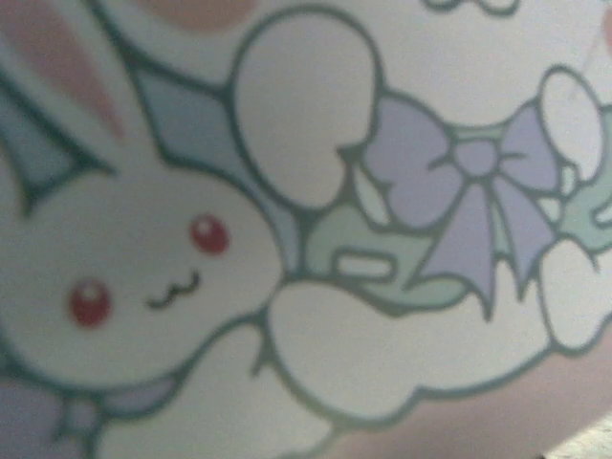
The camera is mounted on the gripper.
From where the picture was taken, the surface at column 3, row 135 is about 2.7 cm away.
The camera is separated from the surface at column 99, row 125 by 3.0 cm.
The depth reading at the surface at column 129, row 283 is 2.9 cm.
